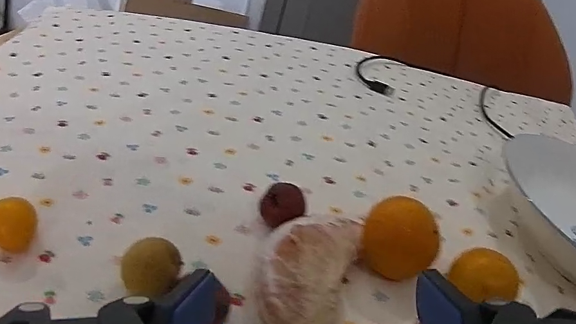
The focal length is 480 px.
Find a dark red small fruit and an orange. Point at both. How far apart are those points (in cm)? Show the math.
Dark red small fruit: at (282, 203), depth ≈ 24.9 cm
Orange: at (400, 247), depth ≈ 23.1 cm
Gap in the image plane ≈ 6.2 cm
Depth gap = 24.9 − 23.1 = 1.8 cm
Distance = √(gap in the image plane² + depth gap²) = √(6.2² + 1.8²) = 6.5 cm
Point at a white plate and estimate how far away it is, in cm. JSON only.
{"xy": [557, 180], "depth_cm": 38.3}
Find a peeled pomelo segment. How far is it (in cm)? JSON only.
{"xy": [307, 256], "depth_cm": 21.8}
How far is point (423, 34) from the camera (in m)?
0.710
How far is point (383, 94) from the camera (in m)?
0.479
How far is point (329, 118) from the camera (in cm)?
39.1
